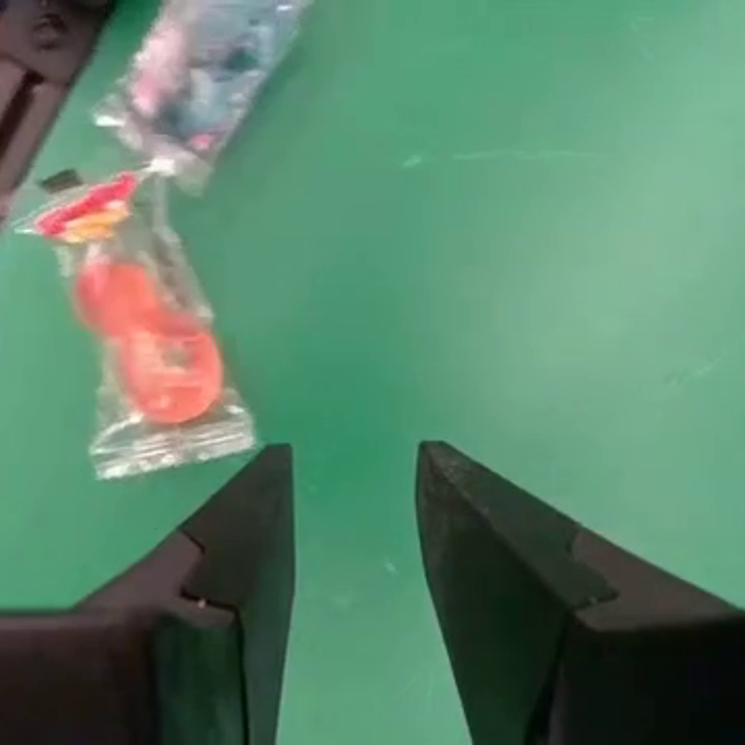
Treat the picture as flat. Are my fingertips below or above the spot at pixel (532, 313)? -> Below.
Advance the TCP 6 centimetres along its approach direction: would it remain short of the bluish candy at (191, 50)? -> Yep.
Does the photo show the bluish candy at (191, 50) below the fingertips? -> Nope.
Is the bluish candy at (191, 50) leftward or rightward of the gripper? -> Left.
